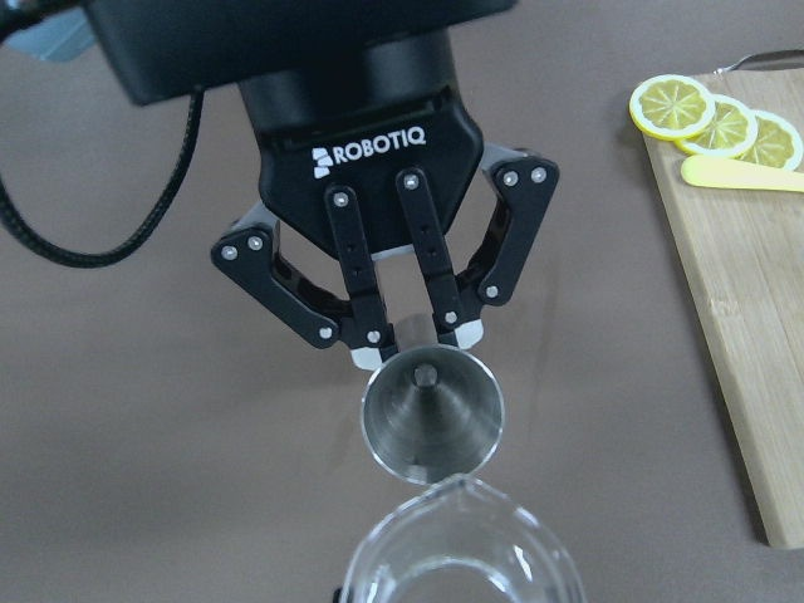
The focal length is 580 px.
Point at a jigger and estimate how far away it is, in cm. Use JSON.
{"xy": [434, 413], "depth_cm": 22.6}
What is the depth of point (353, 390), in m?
0.383
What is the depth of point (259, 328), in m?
0.402
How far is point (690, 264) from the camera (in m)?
0.390
